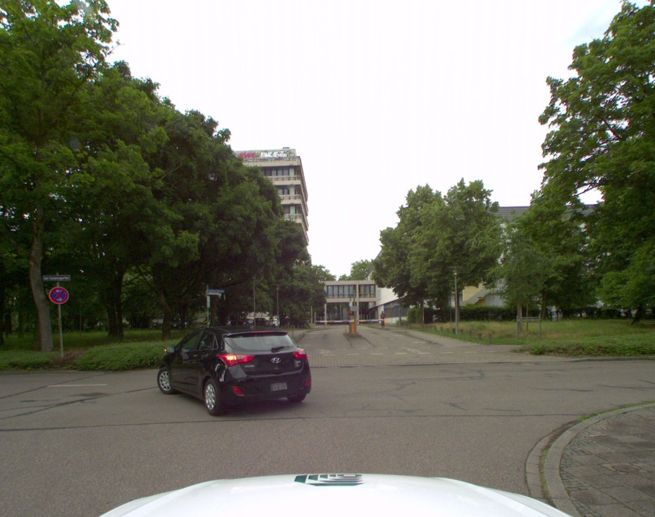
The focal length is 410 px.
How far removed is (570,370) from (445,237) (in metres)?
22.7

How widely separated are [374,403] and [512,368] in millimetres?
6494

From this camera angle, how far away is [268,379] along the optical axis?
638 cm

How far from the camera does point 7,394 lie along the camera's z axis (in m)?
9.17

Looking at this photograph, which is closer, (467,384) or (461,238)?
(467,384)

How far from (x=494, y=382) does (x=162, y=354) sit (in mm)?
10963

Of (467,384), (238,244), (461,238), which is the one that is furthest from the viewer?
(461,238)

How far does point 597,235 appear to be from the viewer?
17499mm

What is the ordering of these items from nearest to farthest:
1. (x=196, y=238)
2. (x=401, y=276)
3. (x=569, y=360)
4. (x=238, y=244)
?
(x=569, y=360)
(x=196, y=238)
(x=238, y=244)
(x=401, y=276)

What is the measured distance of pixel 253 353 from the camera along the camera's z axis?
6487 mm

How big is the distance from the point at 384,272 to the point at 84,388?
34.2 metres

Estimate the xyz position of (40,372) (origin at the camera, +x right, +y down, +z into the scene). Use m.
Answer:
(-9.86, 3.86, 13.63)

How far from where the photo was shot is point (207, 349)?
7.19m

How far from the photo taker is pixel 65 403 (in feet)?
26.3

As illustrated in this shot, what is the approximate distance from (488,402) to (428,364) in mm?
6874

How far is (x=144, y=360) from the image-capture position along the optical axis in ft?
45.7

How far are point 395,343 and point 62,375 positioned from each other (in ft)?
49.7

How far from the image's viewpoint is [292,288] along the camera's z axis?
155ft

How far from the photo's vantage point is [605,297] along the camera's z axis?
26853 millimetres

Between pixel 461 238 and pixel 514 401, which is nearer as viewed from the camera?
pixel 514 401

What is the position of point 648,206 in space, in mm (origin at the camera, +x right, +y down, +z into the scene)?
(13004, -1985, 17286)

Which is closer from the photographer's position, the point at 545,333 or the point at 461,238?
the point at 545,333

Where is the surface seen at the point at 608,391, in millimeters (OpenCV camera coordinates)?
(5677, 2655, 8074)
